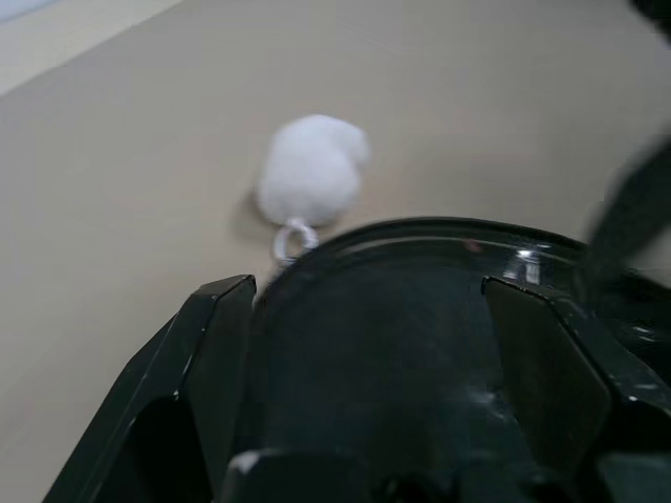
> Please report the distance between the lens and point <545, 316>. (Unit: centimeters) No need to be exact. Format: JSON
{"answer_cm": 8}
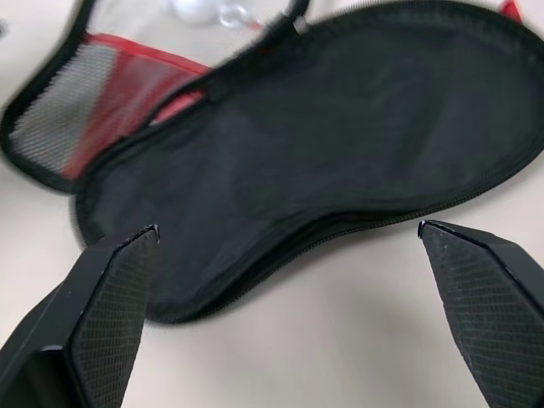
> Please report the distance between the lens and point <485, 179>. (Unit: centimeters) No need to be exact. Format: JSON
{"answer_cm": 18}
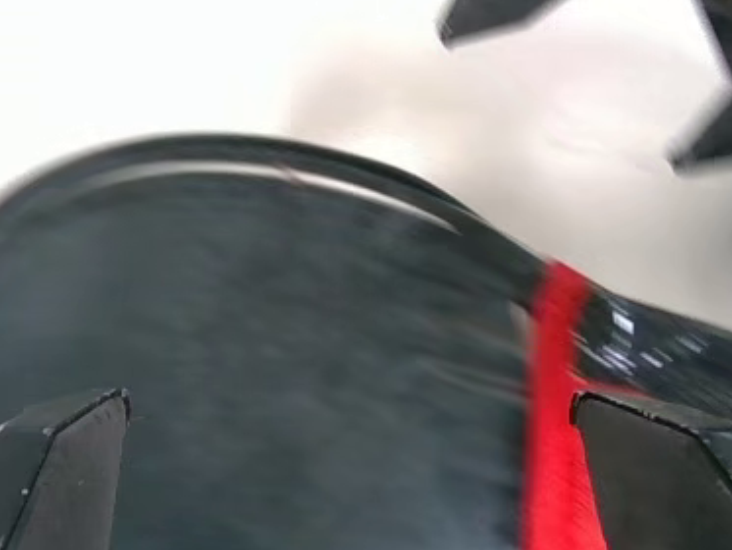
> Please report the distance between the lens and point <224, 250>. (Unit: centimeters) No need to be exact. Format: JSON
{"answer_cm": 21}
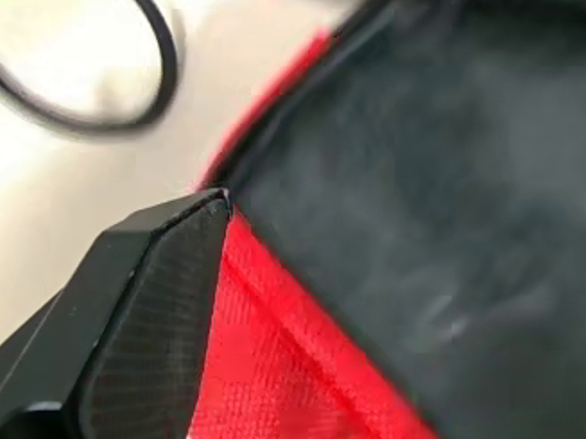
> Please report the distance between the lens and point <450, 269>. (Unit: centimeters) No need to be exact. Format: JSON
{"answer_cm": 18}
